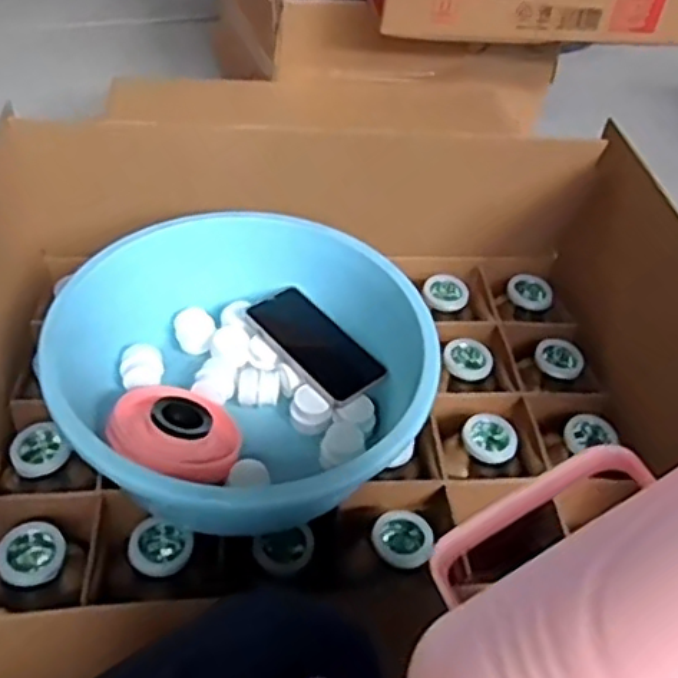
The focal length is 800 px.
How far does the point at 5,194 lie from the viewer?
31.01 inches

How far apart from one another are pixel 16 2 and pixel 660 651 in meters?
2.620

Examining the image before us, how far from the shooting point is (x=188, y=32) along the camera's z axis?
70.57 inches

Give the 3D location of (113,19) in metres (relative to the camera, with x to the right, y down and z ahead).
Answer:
(-0.530, -0.752, 1.825)

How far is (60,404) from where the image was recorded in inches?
26.20

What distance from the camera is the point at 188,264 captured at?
862 mm

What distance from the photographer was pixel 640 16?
120.6 cm

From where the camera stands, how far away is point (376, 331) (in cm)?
83.5

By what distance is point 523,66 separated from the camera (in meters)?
1.415

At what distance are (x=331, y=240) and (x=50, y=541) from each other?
1.275ft

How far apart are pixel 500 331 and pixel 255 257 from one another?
0.305m

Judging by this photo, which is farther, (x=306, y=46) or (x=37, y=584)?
(x=306, y=46)

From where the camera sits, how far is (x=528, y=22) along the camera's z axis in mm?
1185

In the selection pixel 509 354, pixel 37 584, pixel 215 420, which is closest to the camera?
pixel 37 584

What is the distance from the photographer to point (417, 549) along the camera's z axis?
30.19 inches

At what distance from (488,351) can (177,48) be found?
1.247m

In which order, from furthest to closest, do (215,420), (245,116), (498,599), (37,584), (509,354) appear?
(245,116) → (509,354) → (215,420) → (37,584) → (498,599)

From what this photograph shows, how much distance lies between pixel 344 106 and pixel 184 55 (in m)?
0.640

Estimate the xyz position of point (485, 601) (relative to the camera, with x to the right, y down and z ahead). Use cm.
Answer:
(5.6, 10.0, 31.9)

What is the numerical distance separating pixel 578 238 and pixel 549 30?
419 mm

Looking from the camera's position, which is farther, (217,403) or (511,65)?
(511,65)

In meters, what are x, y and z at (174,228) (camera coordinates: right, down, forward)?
(-0.173, -0.117, 0.837)

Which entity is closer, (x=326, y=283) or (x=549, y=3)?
(x=326, y=283)
